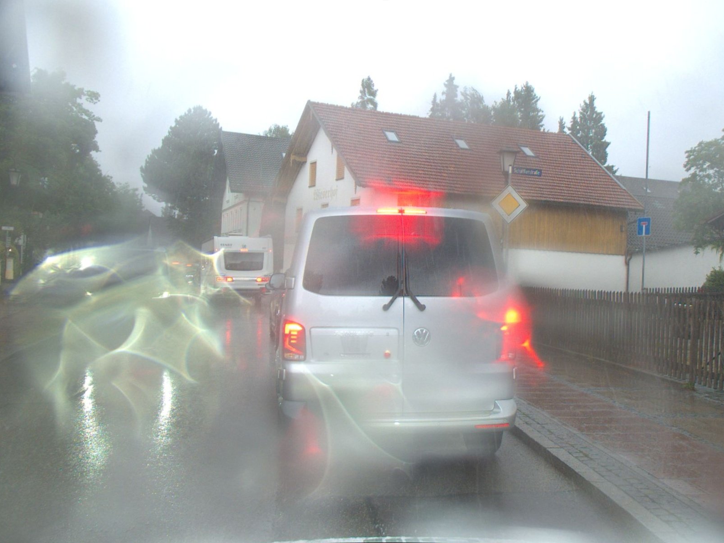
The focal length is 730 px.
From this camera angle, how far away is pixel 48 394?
889cm

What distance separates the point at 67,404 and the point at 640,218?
2126 cm

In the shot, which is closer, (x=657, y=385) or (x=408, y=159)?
(x=657, y=385)

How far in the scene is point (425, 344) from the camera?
526cm

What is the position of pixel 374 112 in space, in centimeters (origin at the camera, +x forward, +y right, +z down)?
(3820, 68, -794)

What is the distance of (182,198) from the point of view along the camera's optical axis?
254 feet

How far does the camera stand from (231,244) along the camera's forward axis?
28175 millimetres

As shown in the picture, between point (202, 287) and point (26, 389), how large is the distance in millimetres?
23561

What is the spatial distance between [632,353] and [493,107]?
21.3 ft

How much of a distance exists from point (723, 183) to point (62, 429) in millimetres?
26685

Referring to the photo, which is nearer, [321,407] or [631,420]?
[321,407]

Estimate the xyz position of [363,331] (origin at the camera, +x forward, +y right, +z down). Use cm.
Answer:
(524, 1, 41)

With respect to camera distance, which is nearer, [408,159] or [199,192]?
[408,159]

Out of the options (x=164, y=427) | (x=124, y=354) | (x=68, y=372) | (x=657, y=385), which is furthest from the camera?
(x=124, y=354)

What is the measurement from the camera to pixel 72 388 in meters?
9.20

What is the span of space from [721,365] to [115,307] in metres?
12.3

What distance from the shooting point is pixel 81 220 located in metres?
48.9

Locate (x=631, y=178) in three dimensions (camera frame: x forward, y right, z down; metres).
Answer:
(24.71, 9.20, -3.05)

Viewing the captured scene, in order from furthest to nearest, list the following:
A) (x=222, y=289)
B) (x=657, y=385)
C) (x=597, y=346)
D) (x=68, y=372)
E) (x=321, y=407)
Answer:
(x=222, y=289) > (x=597, y=346) > (x=68, y=372) > (x=657, y=385) > (x=321, y=407)

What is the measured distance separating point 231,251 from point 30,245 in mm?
26069

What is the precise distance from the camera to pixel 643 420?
6905 millimetres

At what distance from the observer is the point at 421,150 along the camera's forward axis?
3572cm

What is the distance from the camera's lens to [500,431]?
521 cm
